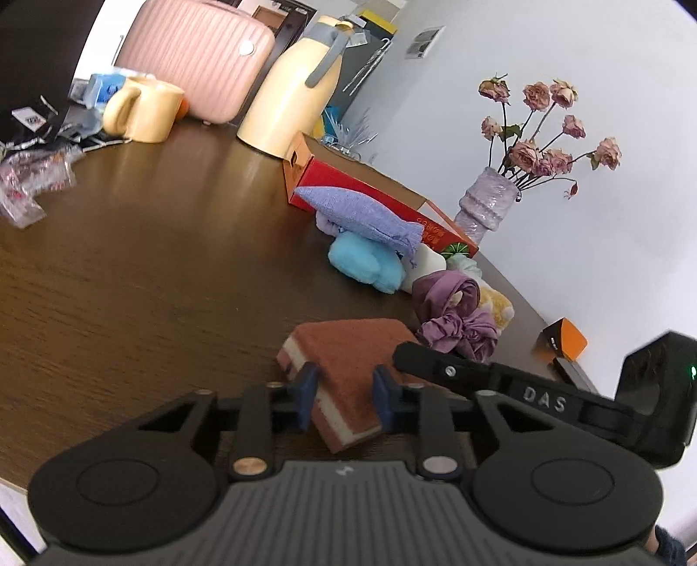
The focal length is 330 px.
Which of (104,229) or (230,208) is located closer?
(104,229)

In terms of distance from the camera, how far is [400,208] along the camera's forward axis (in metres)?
0.448

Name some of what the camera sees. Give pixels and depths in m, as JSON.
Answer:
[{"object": "mug", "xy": [147, 109], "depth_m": 0.308}]

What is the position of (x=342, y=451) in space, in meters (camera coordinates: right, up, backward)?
(-0.002, -0.085, -0.159)

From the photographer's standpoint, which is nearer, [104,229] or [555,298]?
[104,229]

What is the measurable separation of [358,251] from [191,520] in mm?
291

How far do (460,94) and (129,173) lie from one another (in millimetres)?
1683

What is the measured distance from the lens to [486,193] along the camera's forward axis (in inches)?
31.56

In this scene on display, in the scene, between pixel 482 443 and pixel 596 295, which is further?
pixel 596 295

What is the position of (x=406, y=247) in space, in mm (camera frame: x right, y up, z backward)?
(61, 45, -324)

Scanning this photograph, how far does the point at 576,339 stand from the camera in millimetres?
632

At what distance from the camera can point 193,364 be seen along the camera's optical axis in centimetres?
15.5

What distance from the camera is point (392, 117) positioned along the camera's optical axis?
2019 millimetres

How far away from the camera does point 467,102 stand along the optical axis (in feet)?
4.420

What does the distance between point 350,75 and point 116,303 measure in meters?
3.275

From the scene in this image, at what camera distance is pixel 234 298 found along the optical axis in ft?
0.706

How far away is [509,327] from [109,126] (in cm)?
67.8

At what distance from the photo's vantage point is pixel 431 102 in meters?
1.633
